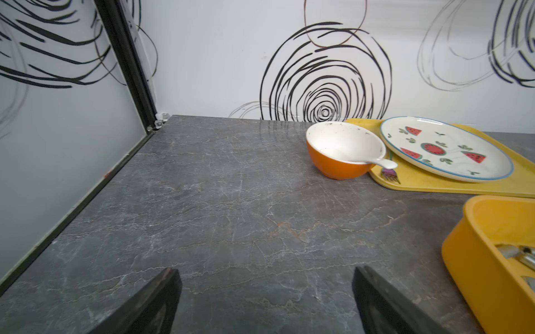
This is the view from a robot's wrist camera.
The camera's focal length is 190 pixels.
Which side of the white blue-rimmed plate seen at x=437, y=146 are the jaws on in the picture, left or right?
left

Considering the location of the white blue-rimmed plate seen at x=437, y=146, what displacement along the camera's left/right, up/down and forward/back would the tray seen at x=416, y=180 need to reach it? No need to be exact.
right 9 centimeters / up 6 centimeters / forward 6 centimeters

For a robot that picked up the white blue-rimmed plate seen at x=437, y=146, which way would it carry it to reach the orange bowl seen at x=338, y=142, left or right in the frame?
left

